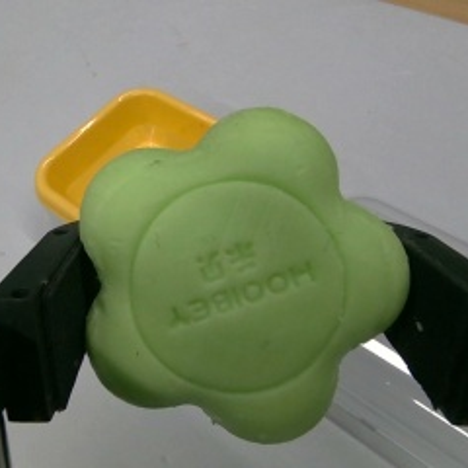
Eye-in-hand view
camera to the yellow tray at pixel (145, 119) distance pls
The yellow tray at pixel (145, 119) sits about 25.5 centimetres away.
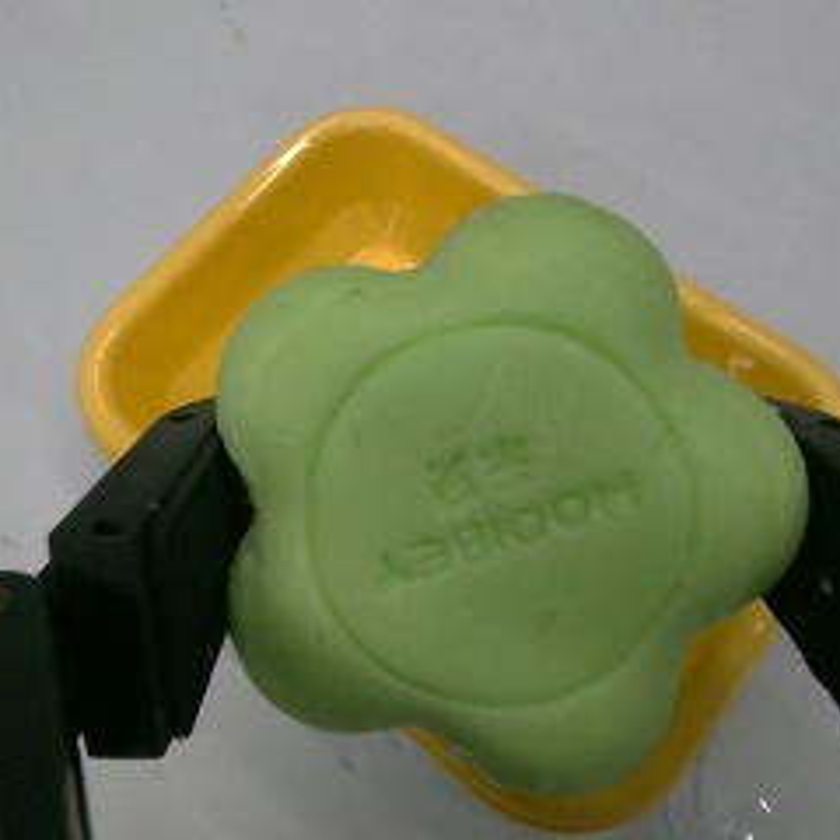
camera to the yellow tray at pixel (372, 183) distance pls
The yellow tray at pixel (372, 183) sits about 17.0 centimetres away.
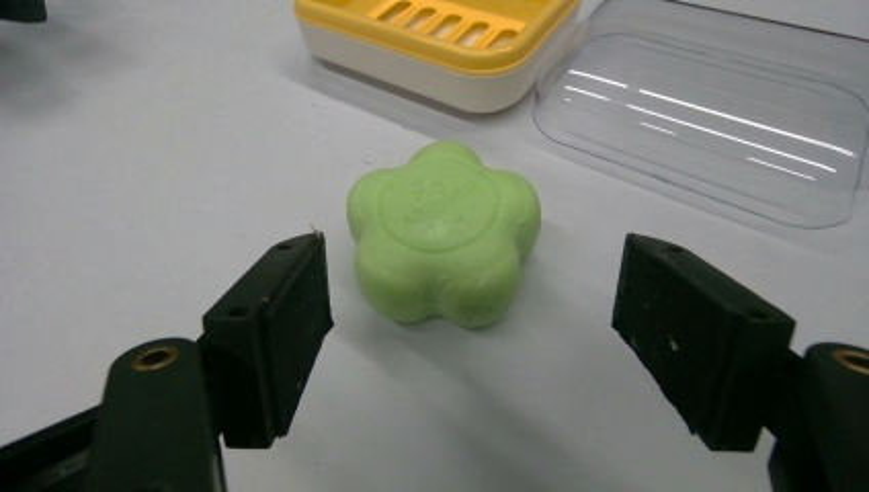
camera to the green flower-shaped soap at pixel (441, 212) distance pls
The green flower-shaped soap at pixel (441, 212) sits about 13.6 centimetres away.
